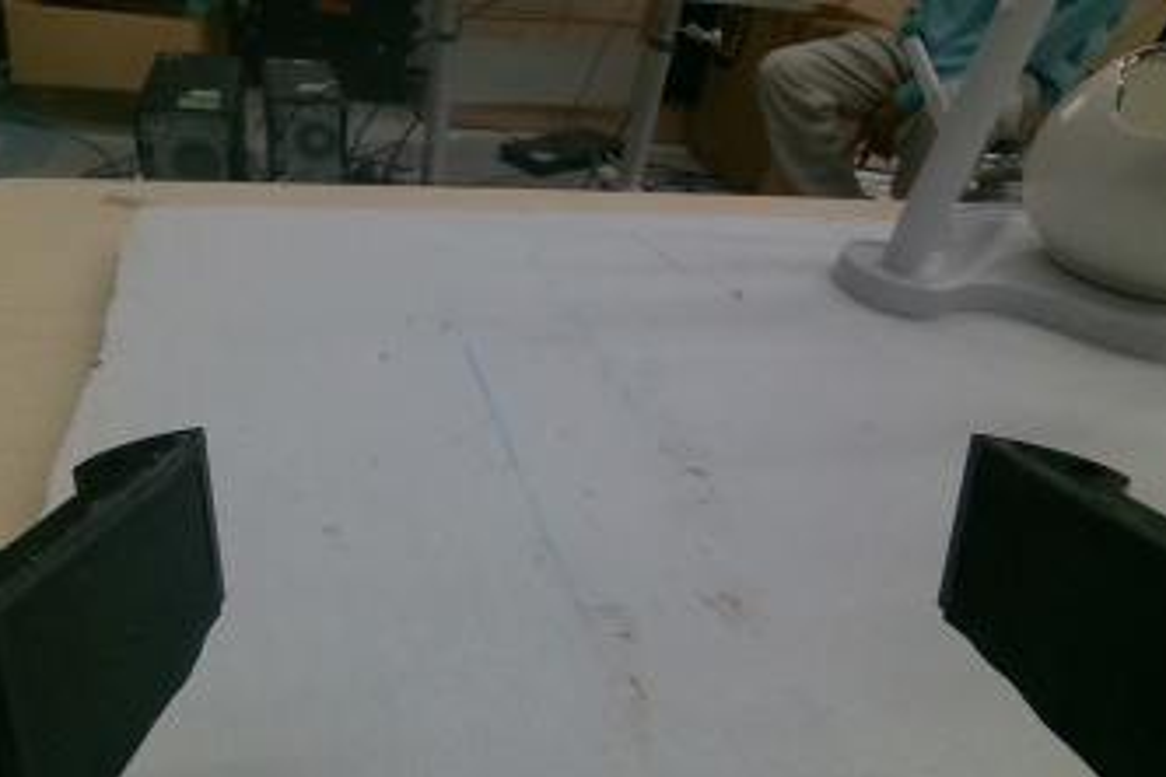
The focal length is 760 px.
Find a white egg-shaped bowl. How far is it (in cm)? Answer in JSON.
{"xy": [1136, 159], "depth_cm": 35.5}
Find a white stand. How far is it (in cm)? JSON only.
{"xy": [961, 260], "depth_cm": 40.4}
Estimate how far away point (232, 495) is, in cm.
22.0
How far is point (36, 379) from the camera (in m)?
0.280
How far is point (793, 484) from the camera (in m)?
0.257
